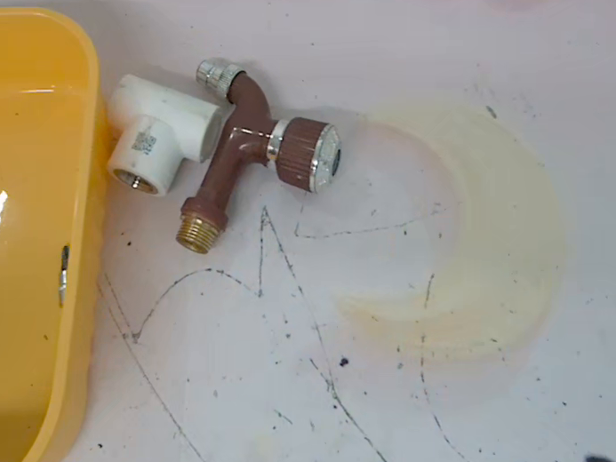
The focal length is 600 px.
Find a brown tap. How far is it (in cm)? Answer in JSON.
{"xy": [301, 141], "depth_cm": 33.3}
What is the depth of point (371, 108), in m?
0.383
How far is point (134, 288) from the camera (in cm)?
34.0
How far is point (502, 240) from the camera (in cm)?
34.4
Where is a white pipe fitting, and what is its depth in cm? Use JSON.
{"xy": [164, 123], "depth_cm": 34.4}
